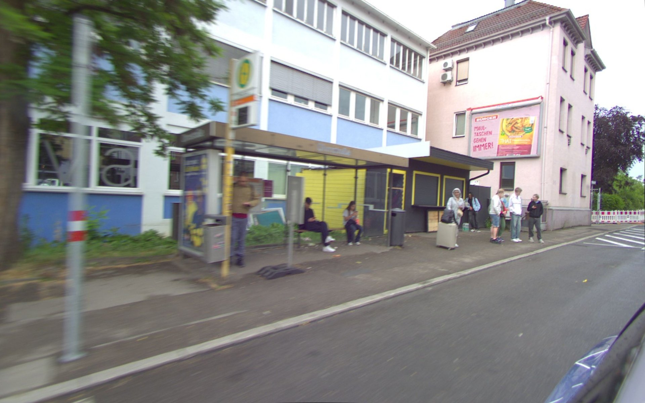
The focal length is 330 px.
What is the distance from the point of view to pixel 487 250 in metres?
9.46

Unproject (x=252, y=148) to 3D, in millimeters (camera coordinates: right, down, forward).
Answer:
(-1465, -1051, 7424)

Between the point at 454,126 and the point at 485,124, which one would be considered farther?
the point at 454,126

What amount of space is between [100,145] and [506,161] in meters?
19.2

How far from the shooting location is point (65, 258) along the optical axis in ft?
20.0

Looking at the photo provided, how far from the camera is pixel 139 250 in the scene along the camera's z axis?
7180mm

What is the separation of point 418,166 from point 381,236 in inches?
123

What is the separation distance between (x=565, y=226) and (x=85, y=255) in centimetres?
2120

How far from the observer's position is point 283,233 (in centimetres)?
1025

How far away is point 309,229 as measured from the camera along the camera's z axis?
8542mm

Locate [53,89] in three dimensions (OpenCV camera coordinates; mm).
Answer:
(-3033, -1195, 3826)

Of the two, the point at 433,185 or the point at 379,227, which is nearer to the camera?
the point at 379,227

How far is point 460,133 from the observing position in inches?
923

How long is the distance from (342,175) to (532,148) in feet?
40.1

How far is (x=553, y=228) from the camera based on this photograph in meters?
16.9

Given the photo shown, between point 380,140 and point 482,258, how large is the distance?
10.00 meters

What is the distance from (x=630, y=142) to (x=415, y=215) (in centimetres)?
3199

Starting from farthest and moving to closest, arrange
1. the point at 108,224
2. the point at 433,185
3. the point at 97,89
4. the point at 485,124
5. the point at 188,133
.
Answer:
1. the point at 485,124
2. the point at 433,185
3. the point at 108,224
4. the point at 188,133
5. the point at 97,89

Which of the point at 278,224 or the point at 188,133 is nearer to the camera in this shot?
the point at 188,133

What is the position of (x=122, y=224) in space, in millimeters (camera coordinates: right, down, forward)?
(-5733, 755, 9763)

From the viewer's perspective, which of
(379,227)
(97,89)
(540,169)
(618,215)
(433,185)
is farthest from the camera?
(618,215)

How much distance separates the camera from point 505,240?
11.5m

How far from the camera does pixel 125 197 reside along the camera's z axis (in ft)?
32.1
